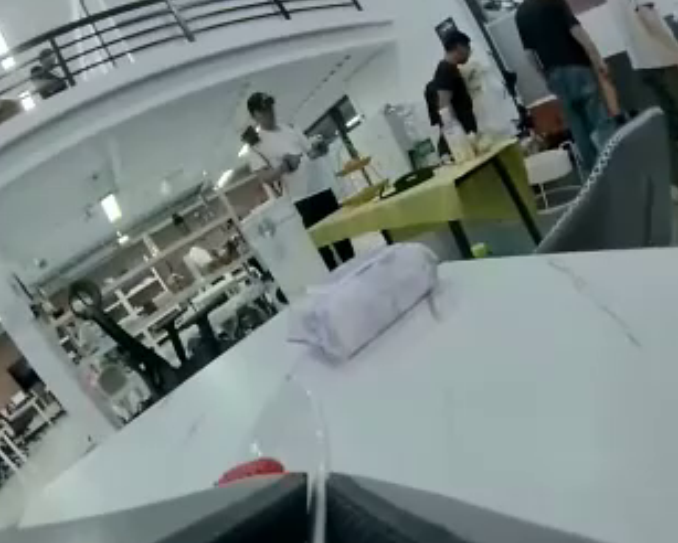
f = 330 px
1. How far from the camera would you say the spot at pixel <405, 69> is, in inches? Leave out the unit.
184.0
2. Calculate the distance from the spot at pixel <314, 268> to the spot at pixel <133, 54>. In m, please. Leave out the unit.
3.880
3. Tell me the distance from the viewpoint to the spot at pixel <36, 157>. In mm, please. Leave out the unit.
2174
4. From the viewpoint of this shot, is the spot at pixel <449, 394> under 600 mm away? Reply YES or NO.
YES
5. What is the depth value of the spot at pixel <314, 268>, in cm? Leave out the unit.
54.4
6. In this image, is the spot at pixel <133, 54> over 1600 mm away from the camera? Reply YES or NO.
YES
